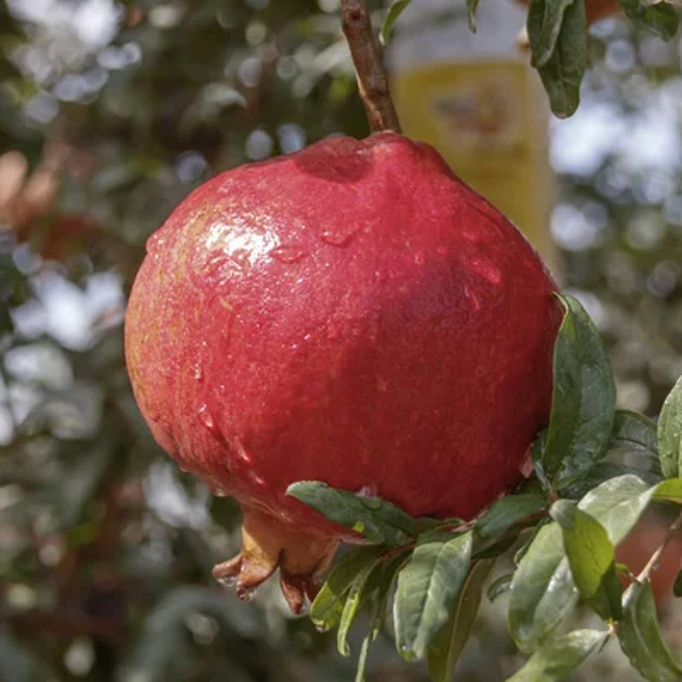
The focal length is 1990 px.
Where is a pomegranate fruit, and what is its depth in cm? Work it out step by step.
Pixel: (340, 345)
Endpoints: (145, 416), (544, 270)
Apparent span = √((544 - 145)² + (416 - 270)²) = 425 px
True span ≈ 8.8 cm
Distance = focal length · true span / apparent span = 1990 · 8.8 / 425 = 41.2 cm
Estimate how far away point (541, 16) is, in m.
0.432
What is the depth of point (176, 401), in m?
0.424
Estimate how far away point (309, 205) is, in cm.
41.6
